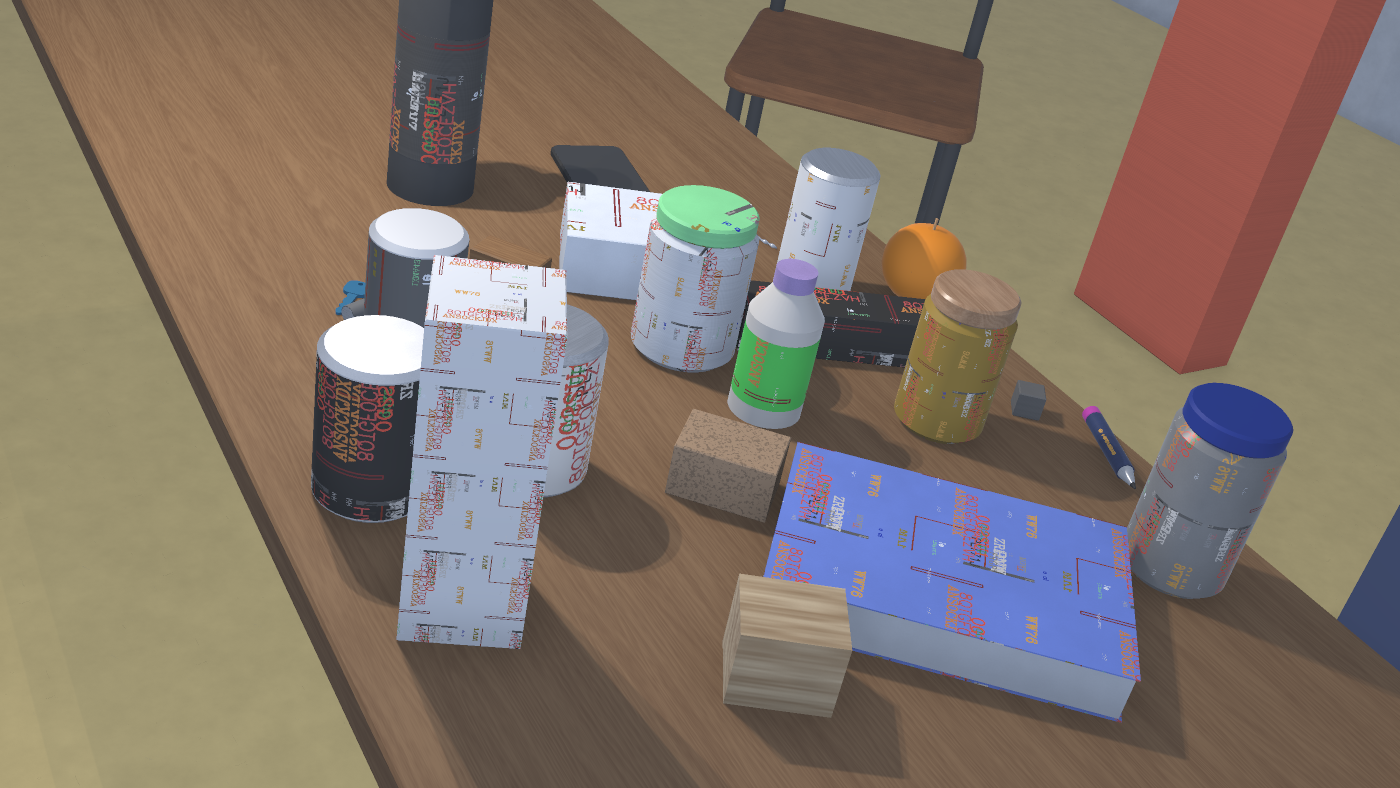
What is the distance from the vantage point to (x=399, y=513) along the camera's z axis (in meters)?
0.914

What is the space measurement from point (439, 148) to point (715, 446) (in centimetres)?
43.0

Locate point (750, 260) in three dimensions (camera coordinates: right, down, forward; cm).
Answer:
(3.7, -9.8, 108.9)

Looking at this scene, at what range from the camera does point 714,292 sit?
42.63 inches

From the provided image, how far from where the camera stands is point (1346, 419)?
2.848 meters

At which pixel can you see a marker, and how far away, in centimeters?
(1109, 445), 112.3 centimeters

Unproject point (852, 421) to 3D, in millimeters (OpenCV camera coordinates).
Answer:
(114, 21, 1109)

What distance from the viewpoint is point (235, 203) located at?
1220 millimetres

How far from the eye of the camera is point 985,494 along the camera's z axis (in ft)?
3.271

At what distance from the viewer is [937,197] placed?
255.4cm

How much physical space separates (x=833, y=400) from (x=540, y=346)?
436mm

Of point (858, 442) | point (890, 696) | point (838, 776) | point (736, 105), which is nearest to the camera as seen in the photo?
point (838, 776)

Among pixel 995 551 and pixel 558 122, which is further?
pixel 558 122

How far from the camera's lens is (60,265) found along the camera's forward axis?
2.497 meters

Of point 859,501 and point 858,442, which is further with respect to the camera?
point 858,442

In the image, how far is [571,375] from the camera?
912mm

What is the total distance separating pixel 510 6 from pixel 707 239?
78.5cm

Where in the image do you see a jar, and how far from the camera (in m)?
(957, 356), 1.059 m

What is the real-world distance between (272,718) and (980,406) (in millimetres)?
1047
